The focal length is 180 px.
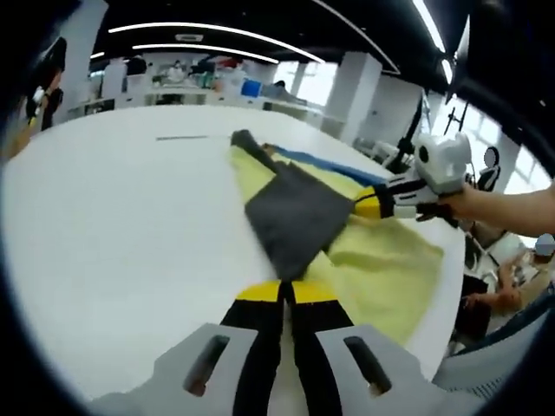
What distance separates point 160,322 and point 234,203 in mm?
161

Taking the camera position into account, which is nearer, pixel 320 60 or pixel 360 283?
pixel 360 283

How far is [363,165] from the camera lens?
552 millimetres

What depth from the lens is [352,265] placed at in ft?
0.59

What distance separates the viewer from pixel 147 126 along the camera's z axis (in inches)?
15.59

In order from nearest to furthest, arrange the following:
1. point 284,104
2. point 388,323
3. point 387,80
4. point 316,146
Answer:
point 388,323
point 316,146
point 284,104
point 387,80

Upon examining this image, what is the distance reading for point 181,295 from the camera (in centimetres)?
11.2

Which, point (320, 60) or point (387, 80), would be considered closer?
point (387, 80)

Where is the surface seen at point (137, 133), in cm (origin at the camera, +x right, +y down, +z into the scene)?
(-39.0, -18.8, 34.1)

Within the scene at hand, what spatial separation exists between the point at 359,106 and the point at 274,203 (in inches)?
162.44

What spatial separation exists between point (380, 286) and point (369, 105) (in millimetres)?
4488

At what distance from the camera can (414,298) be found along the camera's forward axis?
0.501ft

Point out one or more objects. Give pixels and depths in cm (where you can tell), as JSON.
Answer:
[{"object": "yellow sheet", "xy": [381, 269], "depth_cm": 18.4}, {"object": "round white table", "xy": [113, 225]}, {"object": "dark grey garment", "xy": [290, 216], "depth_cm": 20.6}, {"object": "blue cloth strip", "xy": [323, 164], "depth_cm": 41.2}]

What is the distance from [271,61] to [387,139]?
4632 mm

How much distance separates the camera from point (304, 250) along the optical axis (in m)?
0.16

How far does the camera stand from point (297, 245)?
0.549 ft

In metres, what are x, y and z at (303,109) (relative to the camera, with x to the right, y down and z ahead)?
(0.301, -1.517, 2.663)

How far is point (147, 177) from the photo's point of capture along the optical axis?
0.696 feet
